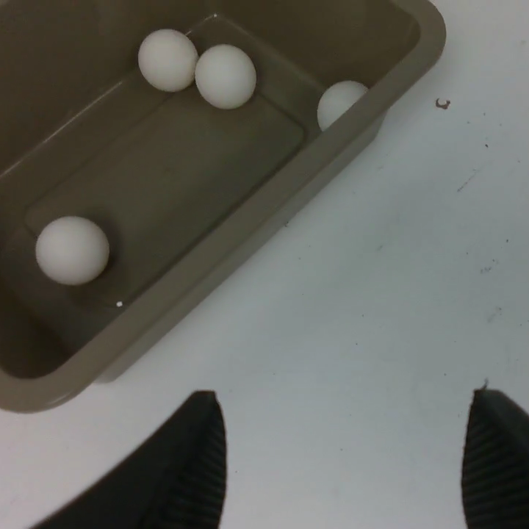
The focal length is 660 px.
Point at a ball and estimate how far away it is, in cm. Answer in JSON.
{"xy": [71, 250], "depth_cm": 38.3}
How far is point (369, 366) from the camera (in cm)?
38.8
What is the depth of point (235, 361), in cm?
39.2
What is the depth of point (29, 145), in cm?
45.3
